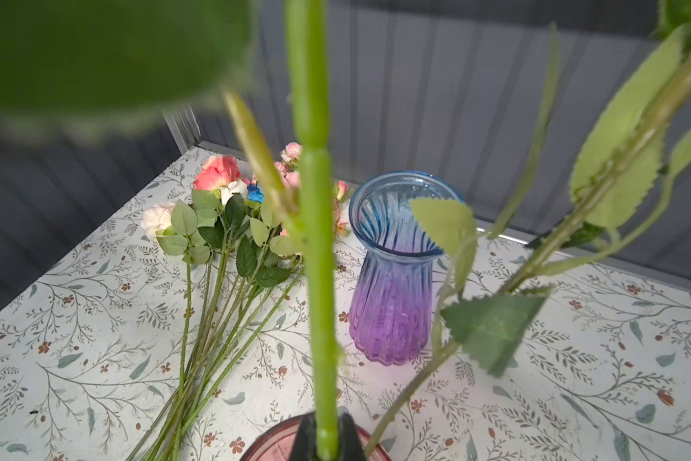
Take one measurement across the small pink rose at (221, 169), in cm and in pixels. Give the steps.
Actual span ≈ 7.4 cm
Edges: (195, 178), (237, 165)
Span in pixels = sqrt((237 - 195)^2 + (178 - 165)^2) = 44 px
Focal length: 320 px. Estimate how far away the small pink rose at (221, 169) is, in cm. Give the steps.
Distance = focal length * actual span / span in pixels = 320 * 7.4 / 44 = 53.8 cm
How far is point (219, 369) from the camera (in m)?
0.42
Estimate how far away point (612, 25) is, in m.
0.34
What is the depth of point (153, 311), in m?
0.48
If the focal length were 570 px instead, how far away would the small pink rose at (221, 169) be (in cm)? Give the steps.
Distance = focal length * actual span / span in pixels = 570 * 7.4 / 44 = 95.9 cm
